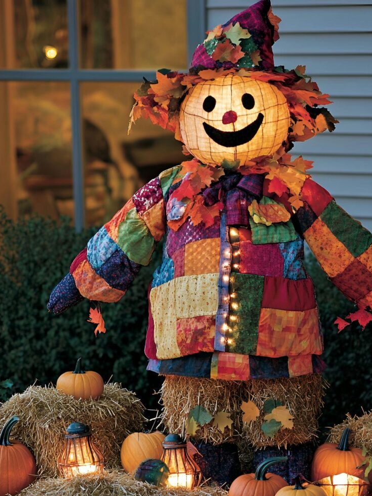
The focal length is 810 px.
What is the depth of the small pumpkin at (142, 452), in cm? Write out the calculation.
Edges: (120, 452), (162, 452)
Actual span ~ 19.6 cm
Apparent span = 162 - 120 = 42 px
Depth = focal length * actual span / apparent span = 810 * 19.6 / 42 = 378.0 cm
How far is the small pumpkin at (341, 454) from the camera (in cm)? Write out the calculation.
Edges: (347, 427), (348, 474)
Actual span ~ 20.3 cm
Apparent span = sqrt((348 - 347)**2 + (474 - 427)**2) = 47 px
Depth = focal length * actual span / apparent span = 810 * 20.3 / 47 = 349.9 cm
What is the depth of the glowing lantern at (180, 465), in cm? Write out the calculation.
Edges: (173, 434), (185, 489)
Actual span ~ 24.1 cm
Apparent span = sqrt((185 - 173)**2 + (489 - 434)**2) = 56 px
Depth = focal length * actual span / apparent span = 810 * 24.1 / 56 = 348.6 cm
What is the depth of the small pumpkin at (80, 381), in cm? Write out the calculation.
Edges: (66, 372), (97, 399)
Actual span ~ 20.0 cm
Apparent span = sqrt((97 - 66)**2 + (399 - 372)**2) = 41 px
Depth = focal length * actual span / apparent span = 810 * 20.0 / 41 = 395.1 cm
